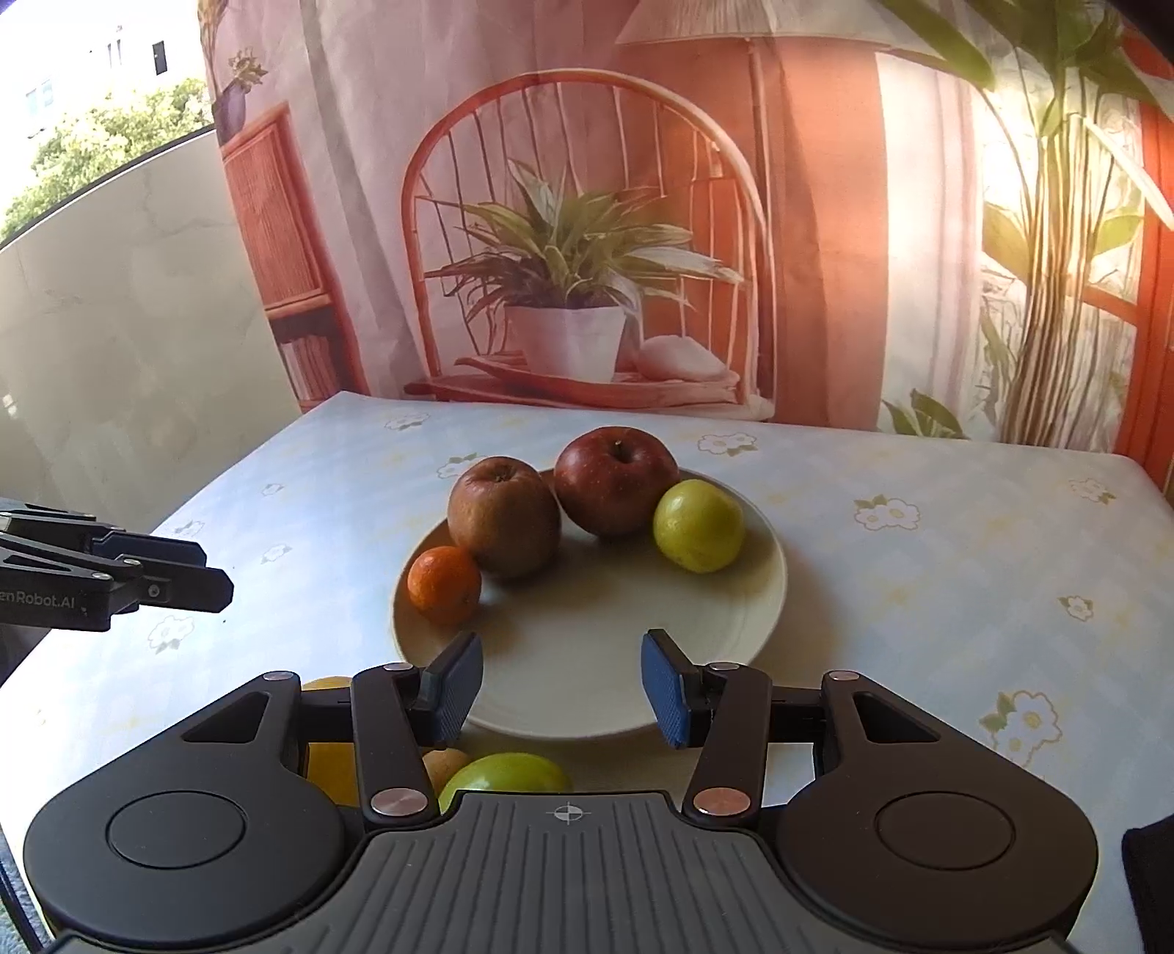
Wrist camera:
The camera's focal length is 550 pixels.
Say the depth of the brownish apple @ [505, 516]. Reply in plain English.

Measured from the camera, the brownish apple @ [505, 516] is 27.2 cm away.

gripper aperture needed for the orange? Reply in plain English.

The width across the orange works out to 4.0 cm.

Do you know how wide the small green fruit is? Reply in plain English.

Side to side, the width of the small green fruit is about 4.7 cm.

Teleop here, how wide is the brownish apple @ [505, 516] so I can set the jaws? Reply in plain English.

The width across the brownish apple @ [505, 516] works out to 6.5 cm.

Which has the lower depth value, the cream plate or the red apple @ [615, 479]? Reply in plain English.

The nearer to the camera, of the cream plate and the red apple @ [615, 479], is the cream plate.

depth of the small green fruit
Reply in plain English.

The camera's distance to the small green fruit comes out to 25.7 cm.

